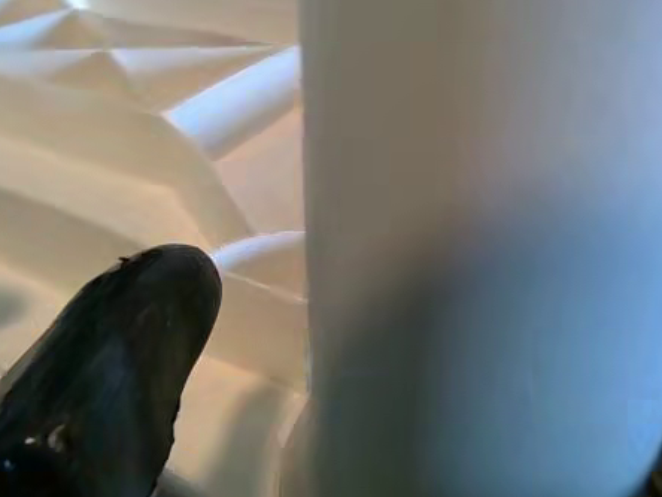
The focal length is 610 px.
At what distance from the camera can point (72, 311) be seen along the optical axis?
75mm

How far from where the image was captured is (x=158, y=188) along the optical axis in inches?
8.82

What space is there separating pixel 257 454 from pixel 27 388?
0.06m

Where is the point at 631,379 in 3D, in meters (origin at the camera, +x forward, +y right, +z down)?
(0.054, 0.027, 0.012)

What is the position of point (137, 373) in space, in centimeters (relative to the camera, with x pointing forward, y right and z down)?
(7.2, -2.3, 1.5)

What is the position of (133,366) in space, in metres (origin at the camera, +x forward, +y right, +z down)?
(0.071, -0.023, 0.014)

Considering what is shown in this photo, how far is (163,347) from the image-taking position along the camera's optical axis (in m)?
0.08

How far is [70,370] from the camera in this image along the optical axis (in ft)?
0.21

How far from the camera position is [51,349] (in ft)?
0.22

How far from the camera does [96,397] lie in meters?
0.07

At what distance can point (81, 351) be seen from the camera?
2.64 inches

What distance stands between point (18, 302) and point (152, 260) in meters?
0.10

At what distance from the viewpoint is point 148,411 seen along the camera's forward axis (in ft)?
0.24

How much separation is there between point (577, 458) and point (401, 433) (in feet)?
0.05

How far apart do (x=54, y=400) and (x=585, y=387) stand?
2.03 inches

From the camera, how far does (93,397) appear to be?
2.58 inches

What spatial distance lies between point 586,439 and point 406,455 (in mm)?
17
